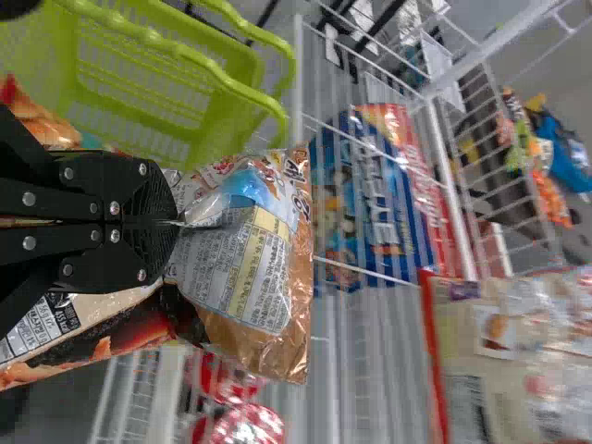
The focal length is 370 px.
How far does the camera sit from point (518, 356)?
27.2 centimetres

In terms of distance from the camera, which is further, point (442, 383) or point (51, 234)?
point (442, 383)

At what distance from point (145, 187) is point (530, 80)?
2.059 meters

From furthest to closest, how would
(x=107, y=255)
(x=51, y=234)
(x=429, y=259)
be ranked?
(x=429, y=259) → (x=107, y=255) → (x=51, y=234)

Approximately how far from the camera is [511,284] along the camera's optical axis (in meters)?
0.300

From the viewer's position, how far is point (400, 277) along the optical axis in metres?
0.439

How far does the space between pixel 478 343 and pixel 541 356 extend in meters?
0.043

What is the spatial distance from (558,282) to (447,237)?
18.5 cm

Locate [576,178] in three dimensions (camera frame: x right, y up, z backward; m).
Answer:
(1.099, 0.167, -1.435)

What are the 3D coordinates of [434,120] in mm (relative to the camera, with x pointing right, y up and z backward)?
(206, 153, -559)

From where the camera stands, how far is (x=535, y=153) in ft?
3.749

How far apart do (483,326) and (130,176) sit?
28.2 cm

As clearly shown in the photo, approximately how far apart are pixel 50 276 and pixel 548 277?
1.098ft

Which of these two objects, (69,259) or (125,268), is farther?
(125,268)

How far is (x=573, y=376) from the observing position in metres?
0.253

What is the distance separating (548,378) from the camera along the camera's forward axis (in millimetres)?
258

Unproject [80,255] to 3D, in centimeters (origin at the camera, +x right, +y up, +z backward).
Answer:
(-7.1, -1.2, -11.7)

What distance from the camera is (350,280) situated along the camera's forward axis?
0.464m

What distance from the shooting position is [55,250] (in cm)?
10.5

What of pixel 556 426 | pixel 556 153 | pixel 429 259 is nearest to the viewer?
pixel 556 426

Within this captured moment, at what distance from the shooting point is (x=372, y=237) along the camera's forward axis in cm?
45.6

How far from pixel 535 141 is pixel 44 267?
1359mm

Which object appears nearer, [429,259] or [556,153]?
[429,259]
